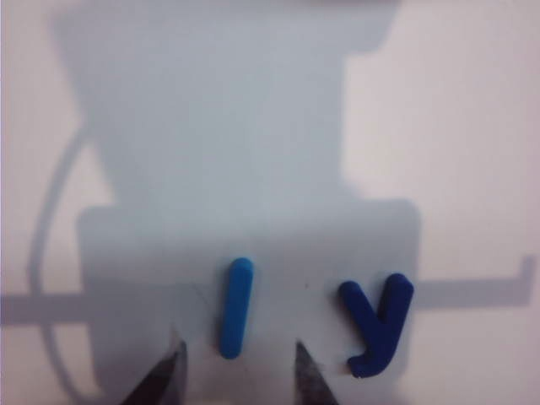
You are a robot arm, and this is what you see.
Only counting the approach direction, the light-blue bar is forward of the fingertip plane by 0.9 inches.
